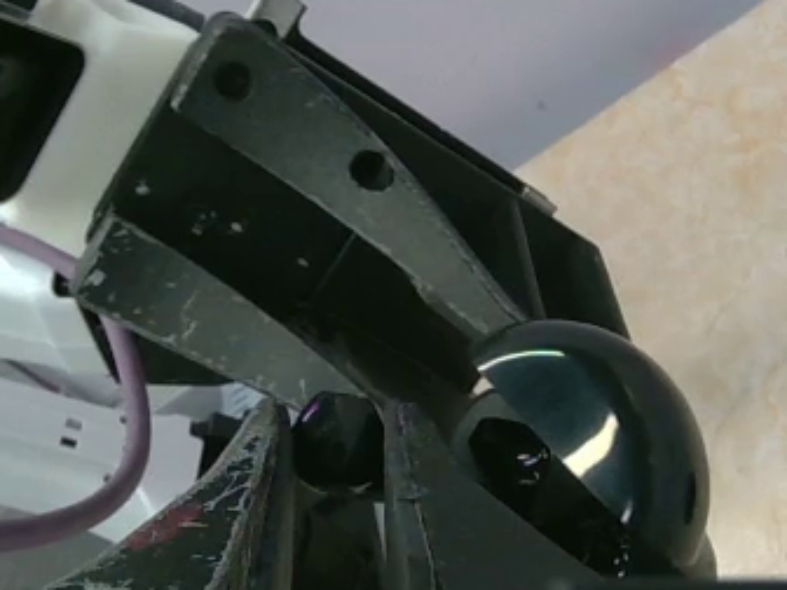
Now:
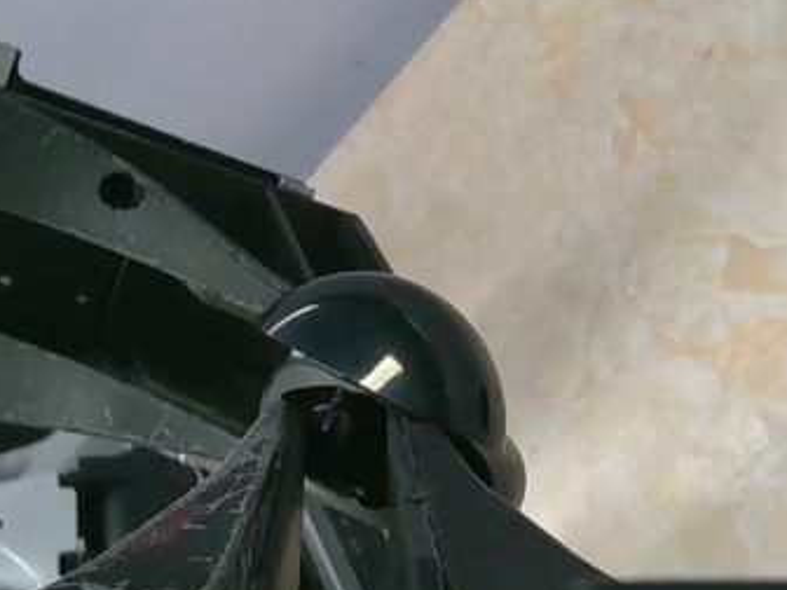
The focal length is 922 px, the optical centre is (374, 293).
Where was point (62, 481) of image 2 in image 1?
[193, 429]
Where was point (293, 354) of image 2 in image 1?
moved
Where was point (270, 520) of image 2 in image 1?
on the gripper
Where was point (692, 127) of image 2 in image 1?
out of view
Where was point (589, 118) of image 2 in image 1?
[767, 219]
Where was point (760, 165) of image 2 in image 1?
out of view
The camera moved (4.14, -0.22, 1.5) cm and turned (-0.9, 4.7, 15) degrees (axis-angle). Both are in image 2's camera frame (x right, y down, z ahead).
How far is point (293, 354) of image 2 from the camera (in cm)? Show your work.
Match in image 1: it moved, so can't triangulate
Depth by eye ≈ 15.0 cm
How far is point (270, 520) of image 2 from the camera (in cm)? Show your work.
Match in image 1: it moves with the camera, so can't triangulate
Depth by eye ≈ 10.4 cm
